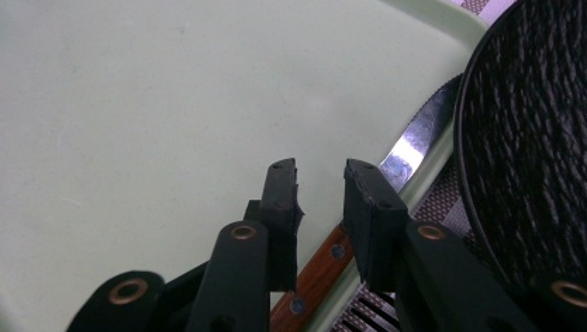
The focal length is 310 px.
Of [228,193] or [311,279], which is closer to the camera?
[311,279]

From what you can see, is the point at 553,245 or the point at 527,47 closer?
the point at 553,245

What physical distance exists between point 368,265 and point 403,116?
0.098 m

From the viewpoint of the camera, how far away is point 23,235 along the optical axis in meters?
0.161

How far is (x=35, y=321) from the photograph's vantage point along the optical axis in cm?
14.7

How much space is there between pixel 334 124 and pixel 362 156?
2.2 cm

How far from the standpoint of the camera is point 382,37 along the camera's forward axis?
16.8 centimetres

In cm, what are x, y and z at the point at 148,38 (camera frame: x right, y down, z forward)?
(-9.0, -7.9, 19.0)

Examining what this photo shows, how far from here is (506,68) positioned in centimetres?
13.5

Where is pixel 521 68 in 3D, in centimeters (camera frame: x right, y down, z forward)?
(10.3, -4.4, 13.7)

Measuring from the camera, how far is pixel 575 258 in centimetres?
11.6

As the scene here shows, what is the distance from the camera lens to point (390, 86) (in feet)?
0.521

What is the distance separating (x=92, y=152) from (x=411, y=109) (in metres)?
0.175

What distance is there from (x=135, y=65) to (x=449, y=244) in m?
0.192

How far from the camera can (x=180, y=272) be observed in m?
0.145

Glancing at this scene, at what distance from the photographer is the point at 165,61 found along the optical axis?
183 millimetres
